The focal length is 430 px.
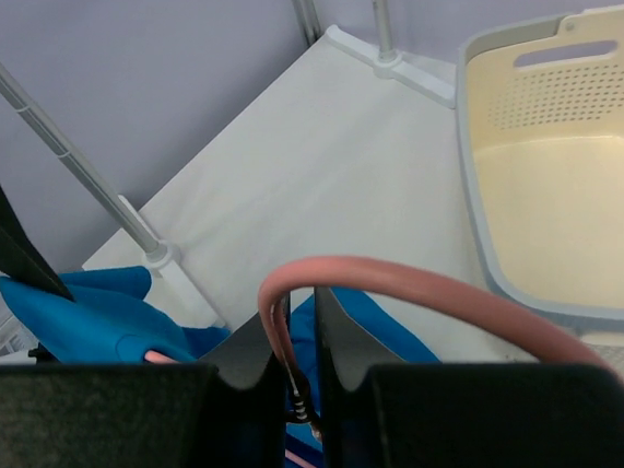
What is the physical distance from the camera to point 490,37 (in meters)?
0.512

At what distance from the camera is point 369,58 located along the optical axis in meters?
0.833

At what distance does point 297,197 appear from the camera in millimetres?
704

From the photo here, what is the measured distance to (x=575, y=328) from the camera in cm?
33.6

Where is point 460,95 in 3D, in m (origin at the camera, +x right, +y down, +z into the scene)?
(0.163, -0.152, 0.470)

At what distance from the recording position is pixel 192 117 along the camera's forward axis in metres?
0.837

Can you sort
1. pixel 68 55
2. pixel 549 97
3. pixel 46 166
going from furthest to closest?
1. pixel 46 166
2. pixel 68 55
3. pixel 549 97

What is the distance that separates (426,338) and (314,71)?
23.59 inches

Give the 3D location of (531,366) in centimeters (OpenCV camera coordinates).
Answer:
(1.7, 1.0, 3.3)

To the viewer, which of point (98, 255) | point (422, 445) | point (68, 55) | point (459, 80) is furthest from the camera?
point (98, 255)

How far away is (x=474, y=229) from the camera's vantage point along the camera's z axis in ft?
1.258

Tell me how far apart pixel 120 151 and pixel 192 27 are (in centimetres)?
25.4

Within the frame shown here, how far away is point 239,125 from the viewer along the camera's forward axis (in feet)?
2.779

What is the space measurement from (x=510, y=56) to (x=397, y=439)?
1.975 ft

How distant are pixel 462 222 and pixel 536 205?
9.8cm

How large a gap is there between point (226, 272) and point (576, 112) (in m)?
0.551

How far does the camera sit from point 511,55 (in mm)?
531

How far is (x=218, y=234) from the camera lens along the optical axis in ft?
2.306

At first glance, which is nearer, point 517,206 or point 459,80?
point 459,80

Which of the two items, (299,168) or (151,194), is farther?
(151,194)

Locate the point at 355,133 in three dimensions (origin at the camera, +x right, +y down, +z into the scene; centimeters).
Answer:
(7.6, -17.5, 75.2)

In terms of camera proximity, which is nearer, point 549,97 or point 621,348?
point 621,348

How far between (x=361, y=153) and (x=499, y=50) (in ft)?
0.862
